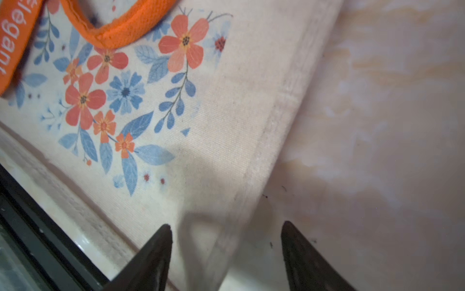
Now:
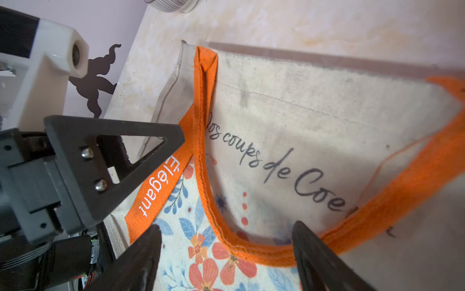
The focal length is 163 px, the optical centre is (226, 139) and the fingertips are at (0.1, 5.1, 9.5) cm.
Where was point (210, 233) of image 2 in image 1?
[84, 51]
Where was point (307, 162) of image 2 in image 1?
out of view
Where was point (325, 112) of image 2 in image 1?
out of view
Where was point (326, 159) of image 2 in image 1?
out of view
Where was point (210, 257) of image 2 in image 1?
[85, 72]
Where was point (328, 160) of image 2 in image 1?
out of view
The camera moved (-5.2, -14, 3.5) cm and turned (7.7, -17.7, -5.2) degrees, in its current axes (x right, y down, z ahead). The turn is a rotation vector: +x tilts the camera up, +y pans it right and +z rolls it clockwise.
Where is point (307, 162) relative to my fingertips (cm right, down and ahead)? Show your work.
Match in image 1: out of view, so can't triangulate
Depth ~ 11.5 cm
Right of the camera = (x - centre x) * depth / focal length = (307 - 226) * 11.5 / 163 = 5.7 cm
Down from the camera = (y - centre y) * depth / focal length = (162 - 139) * 11.5 / 163 = 1.6 cm
From the fingertips = (right, down, depth) - fingertips = (5.7, 1.6, 11.5) - (0.1, 5.1, 9.5) = (5.6, -3.5, 2.0) cm
Between the fingers? no
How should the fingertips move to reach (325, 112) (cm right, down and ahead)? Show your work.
Match in image 1: out of view, so can't triangulate
Depth ~ 10.9 cm
Right of the camera = (x - centre x) * depth / focal length = (325 - 226) * 10.9 / 163 = 6.6 cm
Down from the camera = (y - centre y) * depth / focal length = (112 - 139) * 10.9 / 163 = -1.8 cm
From the fingertips = (right, down, depth) - fingertips = (6.6, -1.8, 10.9) - (0.1, 5.1, 9.5) = (6.5, -6.9, 1.4) cm
Between the fingers? no
